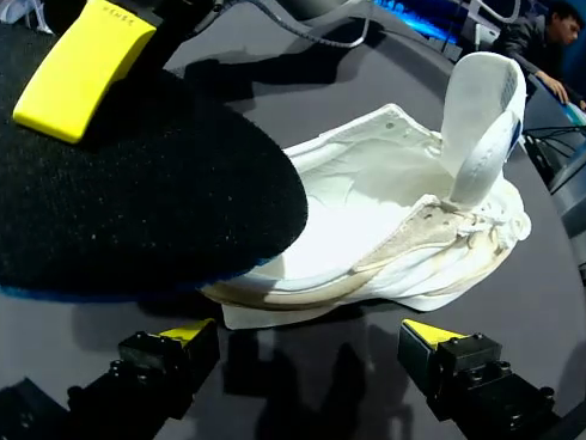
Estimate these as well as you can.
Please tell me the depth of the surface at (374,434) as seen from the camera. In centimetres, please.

13.1 cm.

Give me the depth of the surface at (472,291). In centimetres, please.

18.0 cm.

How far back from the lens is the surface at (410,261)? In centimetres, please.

10.7 cm.

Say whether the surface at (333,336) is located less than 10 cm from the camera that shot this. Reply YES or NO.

NO.

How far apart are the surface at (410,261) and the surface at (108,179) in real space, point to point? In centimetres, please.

11.8 cm.

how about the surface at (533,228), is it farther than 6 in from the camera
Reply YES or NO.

YES.

